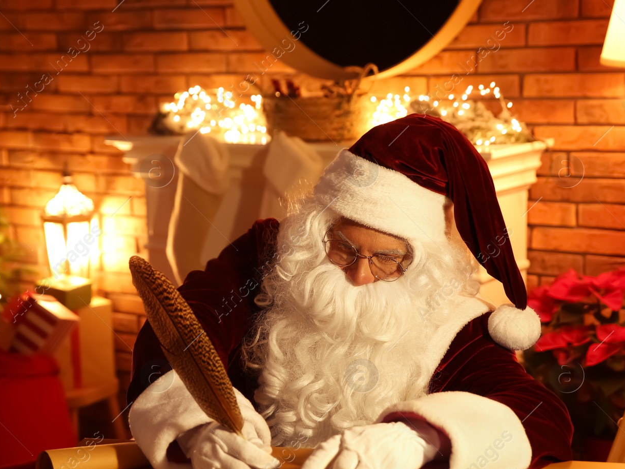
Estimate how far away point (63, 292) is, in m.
3.578
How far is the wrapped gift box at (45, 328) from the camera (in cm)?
277.5
